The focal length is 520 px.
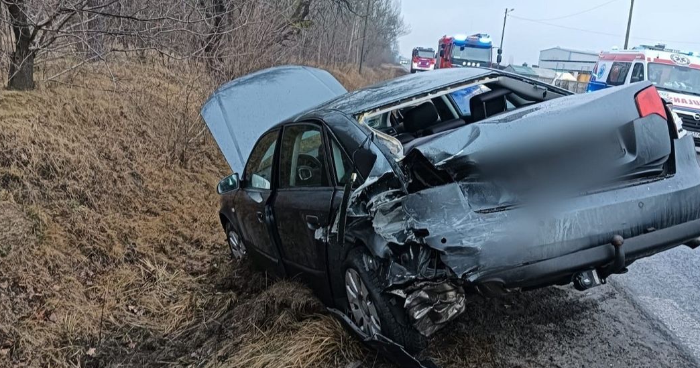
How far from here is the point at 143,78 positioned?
9.46 m

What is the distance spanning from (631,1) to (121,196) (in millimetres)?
37807

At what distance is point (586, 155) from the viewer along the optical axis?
2727 millimetres

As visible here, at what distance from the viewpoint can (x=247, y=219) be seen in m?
4.46

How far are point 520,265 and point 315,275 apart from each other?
4.87 ft

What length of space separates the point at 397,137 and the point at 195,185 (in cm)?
428

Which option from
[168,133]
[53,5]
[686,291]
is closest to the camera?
[686,291]

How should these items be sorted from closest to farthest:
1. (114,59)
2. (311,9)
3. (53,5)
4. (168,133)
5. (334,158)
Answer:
(334,158), (53,5), (168,133), (114,59), (311,9)

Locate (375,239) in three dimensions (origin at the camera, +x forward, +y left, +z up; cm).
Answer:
(270, -14, -29)

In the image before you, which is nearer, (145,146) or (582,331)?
(582,331)

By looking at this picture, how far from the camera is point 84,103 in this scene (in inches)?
288

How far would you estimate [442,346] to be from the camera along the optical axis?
121 inches

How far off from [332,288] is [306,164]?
0.87m

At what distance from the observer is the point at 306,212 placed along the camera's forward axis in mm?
3369

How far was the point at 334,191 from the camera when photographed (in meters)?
3.14

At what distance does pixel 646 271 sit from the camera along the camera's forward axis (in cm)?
445

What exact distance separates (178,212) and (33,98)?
2.48m

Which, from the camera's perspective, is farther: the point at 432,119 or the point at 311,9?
the point at 311,9

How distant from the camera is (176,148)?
7.82 meters

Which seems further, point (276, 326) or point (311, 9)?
point (311, 9)

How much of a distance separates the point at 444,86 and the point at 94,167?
4562 mm

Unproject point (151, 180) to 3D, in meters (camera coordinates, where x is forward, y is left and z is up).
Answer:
(6.82, 2.61, 0.04)

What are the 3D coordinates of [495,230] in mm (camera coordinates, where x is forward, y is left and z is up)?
(2476, -701, -226)
